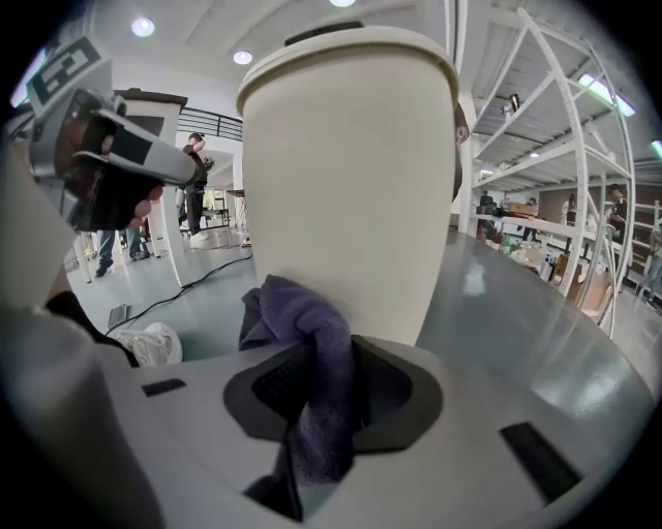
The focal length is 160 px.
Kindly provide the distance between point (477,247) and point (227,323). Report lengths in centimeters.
179.2
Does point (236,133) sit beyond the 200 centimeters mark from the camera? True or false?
true
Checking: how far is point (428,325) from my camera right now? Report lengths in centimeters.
32.7
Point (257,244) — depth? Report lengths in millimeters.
135
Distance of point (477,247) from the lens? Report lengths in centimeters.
111.7
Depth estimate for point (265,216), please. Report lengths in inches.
4.9
